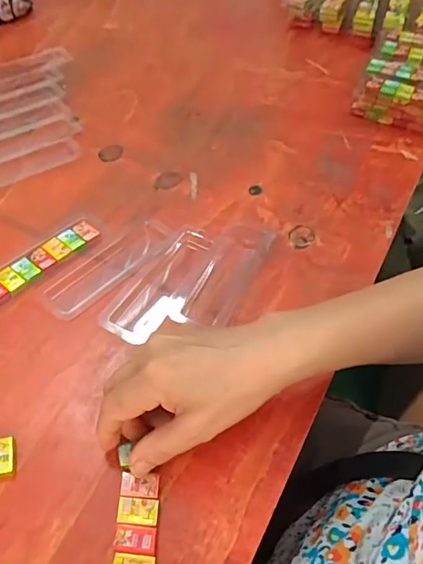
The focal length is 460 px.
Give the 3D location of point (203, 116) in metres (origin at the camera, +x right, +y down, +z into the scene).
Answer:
(-0.013, -0.185, 0.572)

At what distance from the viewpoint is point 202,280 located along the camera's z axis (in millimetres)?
412

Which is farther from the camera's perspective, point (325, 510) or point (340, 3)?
point (340, 3)

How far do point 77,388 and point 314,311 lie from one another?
0.597 ft

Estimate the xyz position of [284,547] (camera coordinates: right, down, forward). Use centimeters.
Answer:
(6.1, 22.4, 36.5)

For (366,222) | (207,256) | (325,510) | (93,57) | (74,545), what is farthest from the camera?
(93,57)

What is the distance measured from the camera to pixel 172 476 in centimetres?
30.0

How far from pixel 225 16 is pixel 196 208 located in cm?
42.2

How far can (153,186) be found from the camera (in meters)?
0.497

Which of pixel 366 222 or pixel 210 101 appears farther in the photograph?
pixel 210 101

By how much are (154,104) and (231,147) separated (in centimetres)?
12.7

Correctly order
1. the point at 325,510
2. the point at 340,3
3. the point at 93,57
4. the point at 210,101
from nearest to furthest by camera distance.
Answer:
1. the point at 325,510
2. the point at 210,101
3. the point at 93,57
4. the point at 340,3

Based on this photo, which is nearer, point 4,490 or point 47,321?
point 4,490

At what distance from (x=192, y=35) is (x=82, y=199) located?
1.274ft

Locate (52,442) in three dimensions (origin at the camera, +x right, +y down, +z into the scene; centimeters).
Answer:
(-11.3, 11.4, 30.4)

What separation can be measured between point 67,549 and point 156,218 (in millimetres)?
305

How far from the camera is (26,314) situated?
370 mm

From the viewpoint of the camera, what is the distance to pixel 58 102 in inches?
22.34

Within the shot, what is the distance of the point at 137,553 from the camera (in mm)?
258

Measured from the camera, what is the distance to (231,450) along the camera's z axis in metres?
0.314

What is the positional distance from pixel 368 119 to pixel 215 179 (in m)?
0.212

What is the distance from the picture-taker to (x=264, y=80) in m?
0.643

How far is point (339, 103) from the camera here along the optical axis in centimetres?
61.6
